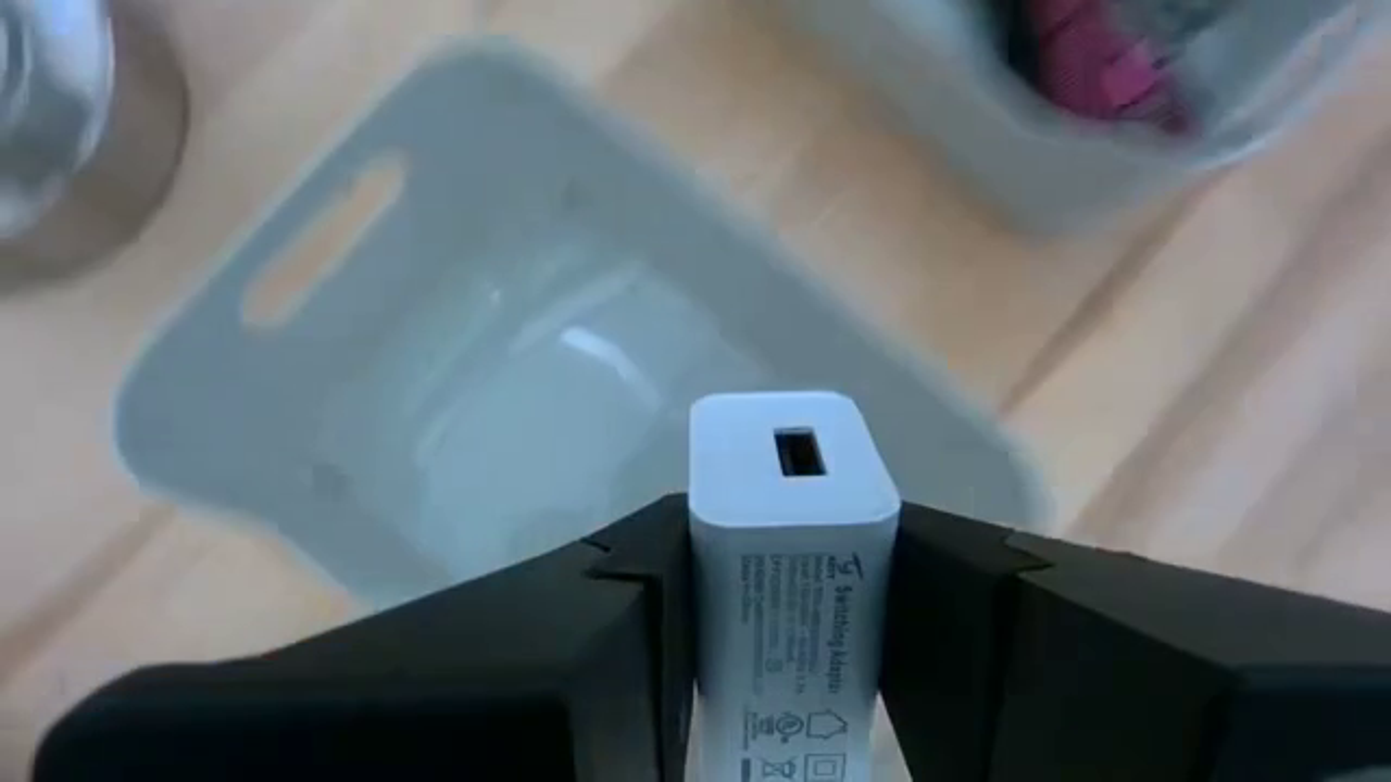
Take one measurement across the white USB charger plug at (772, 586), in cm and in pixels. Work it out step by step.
Physical size ≈ 2.2 cm
Edge pixels: (696, 586), (885, 586)
Size in pixels = 885 - 696 = 189 px
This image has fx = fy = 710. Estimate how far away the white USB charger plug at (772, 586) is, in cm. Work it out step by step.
Distance from the camera = focal length · physical size / size in pixels = 710 · 2.2 / 189 = 8.3 cm
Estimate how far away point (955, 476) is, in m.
0.27
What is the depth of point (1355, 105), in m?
0.30
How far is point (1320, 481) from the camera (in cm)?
27.9
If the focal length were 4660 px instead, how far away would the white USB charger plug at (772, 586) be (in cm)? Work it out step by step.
Distance from the camera = focal length · physical size / size in pixels = 4660 · 2.2 / 189 = 54.2 cm
